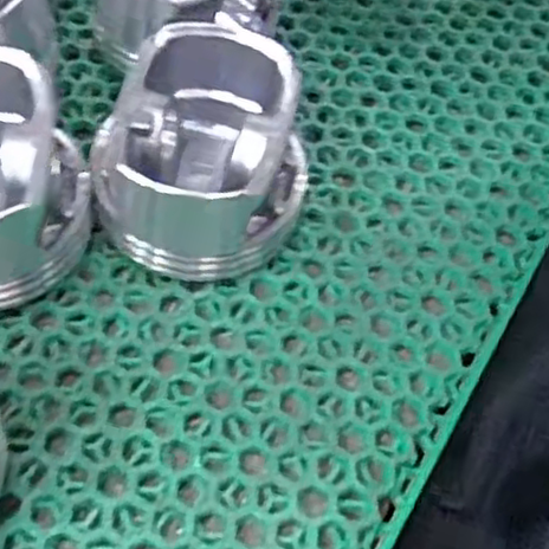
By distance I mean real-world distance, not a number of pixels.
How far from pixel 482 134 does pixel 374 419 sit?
0.437 ft

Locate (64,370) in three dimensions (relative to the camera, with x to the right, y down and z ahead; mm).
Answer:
(-68, 31, 253)

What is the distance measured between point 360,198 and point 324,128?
0.035 meters

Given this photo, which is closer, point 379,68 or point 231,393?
point 231,393

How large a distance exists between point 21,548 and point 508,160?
8.92 inches

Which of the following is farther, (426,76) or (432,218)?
(426,76)

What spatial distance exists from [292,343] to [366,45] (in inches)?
5.81

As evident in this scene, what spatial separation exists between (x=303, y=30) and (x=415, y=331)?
0.148 metres

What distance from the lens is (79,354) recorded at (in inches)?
10.07

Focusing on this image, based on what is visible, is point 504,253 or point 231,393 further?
point 504,253

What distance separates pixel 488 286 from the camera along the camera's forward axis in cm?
28.9

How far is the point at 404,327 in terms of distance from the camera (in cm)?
27.7

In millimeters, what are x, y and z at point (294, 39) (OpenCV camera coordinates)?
(8, -102, 343)

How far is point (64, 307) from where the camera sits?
0.264 meters

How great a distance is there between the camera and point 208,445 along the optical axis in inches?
9.66

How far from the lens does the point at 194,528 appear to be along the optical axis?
233 mm

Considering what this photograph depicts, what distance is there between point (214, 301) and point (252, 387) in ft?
0.111

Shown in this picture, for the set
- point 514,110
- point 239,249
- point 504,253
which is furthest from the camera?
point 514,110

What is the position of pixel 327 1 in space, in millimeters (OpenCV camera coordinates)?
(23, -123, 358)

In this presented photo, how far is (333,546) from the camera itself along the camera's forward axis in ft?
0.777

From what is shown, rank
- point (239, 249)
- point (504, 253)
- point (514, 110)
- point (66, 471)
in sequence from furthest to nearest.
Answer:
point (514, 110) > point (504, 253) > point (239, 249) > point (66, 471)

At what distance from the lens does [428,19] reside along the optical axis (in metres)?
0.358

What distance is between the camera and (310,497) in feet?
0.799
